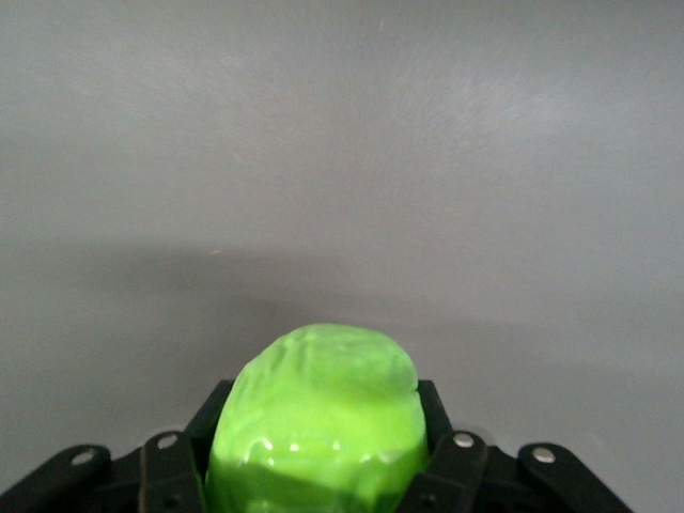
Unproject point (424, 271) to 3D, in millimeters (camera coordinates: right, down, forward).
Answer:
(53, 9, 274)

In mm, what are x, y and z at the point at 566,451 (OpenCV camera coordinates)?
(56, 49, 103)

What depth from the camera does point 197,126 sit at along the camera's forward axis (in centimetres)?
26.1

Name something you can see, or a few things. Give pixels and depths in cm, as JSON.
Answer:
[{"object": "apple", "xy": [316, 410], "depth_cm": 12.3}]

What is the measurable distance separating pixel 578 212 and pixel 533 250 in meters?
0.037

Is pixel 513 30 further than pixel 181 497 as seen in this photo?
Yes

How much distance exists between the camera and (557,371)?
0.928 ft

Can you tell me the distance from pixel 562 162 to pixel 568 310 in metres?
0.097

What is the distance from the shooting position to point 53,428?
0.994 feet

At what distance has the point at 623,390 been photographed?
28.4 centimetres

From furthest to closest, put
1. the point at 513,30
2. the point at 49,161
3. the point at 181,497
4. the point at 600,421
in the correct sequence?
the point at 600,421
the point at 49,161
the point at 513,30
the point at 181,497

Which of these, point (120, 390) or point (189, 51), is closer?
point (189, 51)

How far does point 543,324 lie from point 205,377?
0.775ft

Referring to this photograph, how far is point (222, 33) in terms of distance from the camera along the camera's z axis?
0.824ft

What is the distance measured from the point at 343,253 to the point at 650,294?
0.673 feet

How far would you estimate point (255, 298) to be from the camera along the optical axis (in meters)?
0.280

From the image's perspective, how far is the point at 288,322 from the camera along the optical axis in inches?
11.12

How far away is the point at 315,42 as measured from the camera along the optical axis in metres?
0.250
